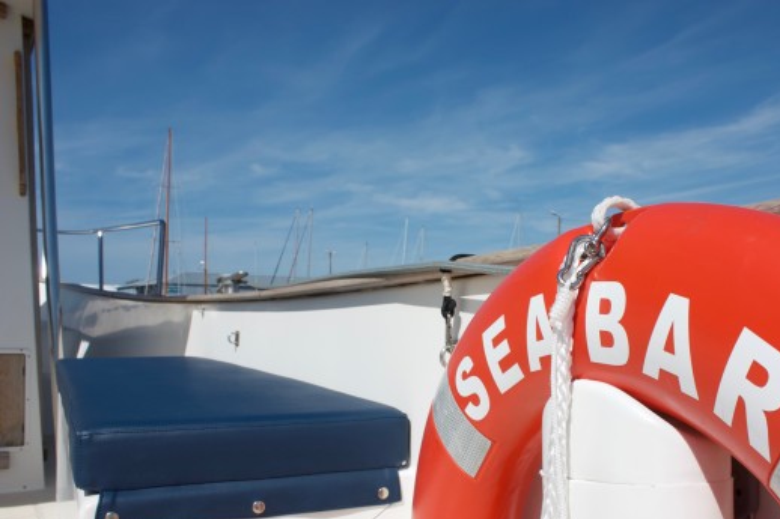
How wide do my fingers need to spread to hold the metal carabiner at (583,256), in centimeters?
3.4 centimeters
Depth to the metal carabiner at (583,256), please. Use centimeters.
135.4 centimeters
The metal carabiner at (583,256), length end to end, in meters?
0.090 meters
